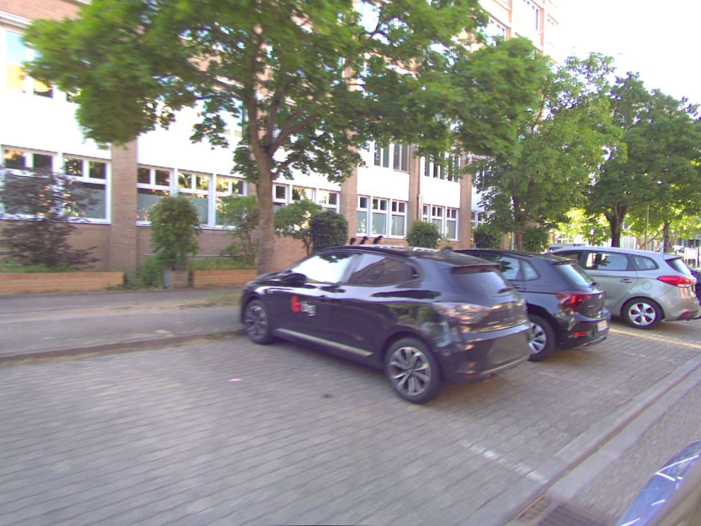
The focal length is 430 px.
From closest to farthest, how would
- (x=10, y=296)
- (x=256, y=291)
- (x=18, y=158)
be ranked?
1. (x=256, y=291)
2. (x=10, y=296)
3. (x=18, y=158)

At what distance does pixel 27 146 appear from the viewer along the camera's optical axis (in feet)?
42.6

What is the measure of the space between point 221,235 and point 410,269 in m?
14.5

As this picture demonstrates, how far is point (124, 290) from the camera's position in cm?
1040

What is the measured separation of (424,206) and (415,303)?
22.3 metres

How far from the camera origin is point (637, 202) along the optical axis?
26.1m

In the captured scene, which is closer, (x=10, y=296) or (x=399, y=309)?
(x=399, y=309)

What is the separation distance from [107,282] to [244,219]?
466 centimetres

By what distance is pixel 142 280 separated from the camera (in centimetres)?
1254

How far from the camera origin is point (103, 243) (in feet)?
47.8

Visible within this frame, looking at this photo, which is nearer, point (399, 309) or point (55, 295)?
point (399, 309)

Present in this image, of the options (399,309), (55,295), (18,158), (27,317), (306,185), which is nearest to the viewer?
(399,309)

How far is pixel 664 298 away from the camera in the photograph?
357 inches

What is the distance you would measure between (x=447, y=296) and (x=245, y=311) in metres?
3.25

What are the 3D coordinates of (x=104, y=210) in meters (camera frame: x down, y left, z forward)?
(-1.79, 8.70, 14.80)

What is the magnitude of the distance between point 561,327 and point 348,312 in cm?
299

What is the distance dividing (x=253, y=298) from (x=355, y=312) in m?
2.07

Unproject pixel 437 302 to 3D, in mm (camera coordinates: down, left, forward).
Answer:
(347, -794, 4080)

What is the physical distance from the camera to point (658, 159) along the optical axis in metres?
21.4

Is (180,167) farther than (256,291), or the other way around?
(180,167)

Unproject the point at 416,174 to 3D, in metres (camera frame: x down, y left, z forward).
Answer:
(-5.02, -3.86, 25.83)

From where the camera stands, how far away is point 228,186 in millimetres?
18087

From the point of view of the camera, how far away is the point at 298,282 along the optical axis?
541 centimetres
